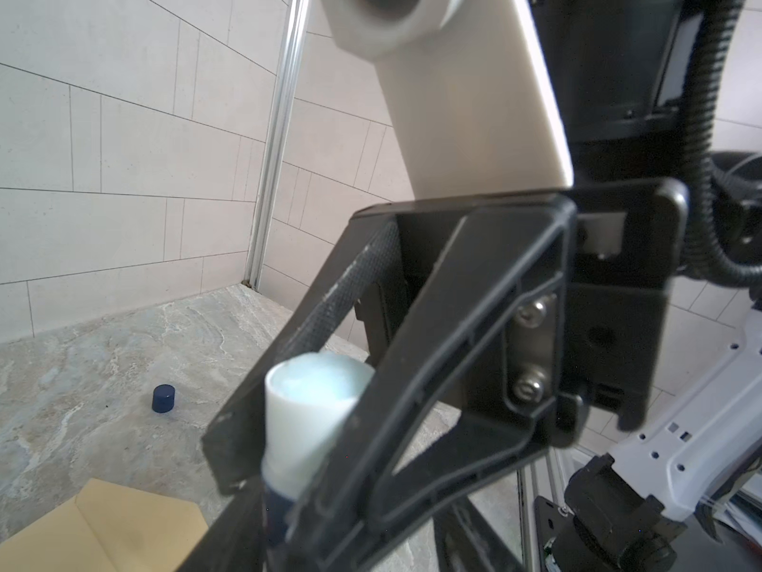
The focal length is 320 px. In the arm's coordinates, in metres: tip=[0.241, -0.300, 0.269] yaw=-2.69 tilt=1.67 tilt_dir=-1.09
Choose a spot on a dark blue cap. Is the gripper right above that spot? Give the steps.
Dark blue cap: pixel (163, 394)
Spot straight below the gripper: (346, 489)
Offset right in the picture ≈ -0.189 m
Offset up in the picture ≈ 0.286 m
Picture right, in the arm's axes = (cos(yaw), sin(yaw)) = (cos(-2.69), sin(-2.69)) = (-0.900, -0.436)
Picture up, in the arm's axes = (-sin(yaw), cos(yaw)) = (0.436, -0.900)
Move = offset right × picture right + offset up × picture up = -0.189 × (-0.900, -0.436) + 0.286 × (0.436, -0.900) = (0.295, -0.175) m
Goal = tip + move = (0.241, -0.300) + (0.295, -0.175) = (0.536, -0.475) m
Length of the move = √(0.295² + (-0.175)²) = 0.343 m
Lined up (within 0.02 m)? 0.343 ≥ 0.02, so no
